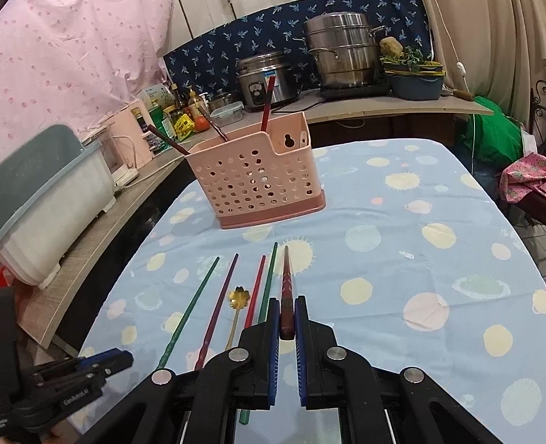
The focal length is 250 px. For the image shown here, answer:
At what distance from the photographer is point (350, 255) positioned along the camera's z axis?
0.950 feet

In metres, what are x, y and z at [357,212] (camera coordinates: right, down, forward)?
(0.122, -0.014, 0.346)

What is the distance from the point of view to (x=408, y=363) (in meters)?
0.167

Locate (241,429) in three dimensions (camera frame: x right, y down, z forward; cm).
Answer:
(-3.2, 18.3, 16.5)

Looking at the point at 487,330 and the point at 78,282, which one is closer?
the point at 487,330

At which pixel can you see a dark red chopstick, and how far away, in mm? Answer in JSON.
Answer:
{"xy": [287, 292], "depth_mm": 131}

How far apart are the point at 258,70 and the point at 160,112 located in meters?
0.441

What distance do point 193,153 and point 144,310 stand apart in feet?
0.853

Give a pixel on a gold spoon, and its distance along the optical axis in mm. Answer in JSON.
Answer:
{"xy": [238, 305], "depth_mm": 283}

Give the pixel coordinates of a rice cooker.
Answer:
(266,79)

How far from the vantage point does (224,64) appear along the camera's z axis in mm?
1162

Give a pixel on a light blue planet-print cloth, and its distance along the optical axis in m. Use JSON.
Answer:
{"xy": [407, 256], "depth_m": 0.258}

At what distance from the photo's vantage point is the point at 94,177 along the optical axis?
1.665 feet

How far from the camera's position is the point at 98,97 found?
75.0cm

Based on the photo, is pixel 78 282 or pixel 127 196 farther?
pixel 127 196

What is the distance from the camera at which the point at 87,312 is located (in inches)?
24.01

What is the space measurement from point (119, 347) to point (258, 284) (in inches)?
9.28

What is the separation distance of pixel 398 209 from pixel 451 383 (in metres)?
0.246

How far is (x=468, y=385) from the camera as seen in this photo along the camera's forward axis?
0.410 feet

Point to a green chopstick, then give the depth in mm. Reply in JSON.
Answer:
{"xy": [190, 308], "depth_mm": 304}

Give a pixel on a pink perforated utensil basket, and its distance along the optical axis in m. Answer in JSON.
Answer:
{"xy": [255, 175], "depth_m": 0.359}

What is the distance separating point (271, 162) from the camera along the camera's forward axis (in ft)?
1.126

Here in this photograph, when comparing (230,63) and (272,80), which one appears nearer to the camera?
(272,80)
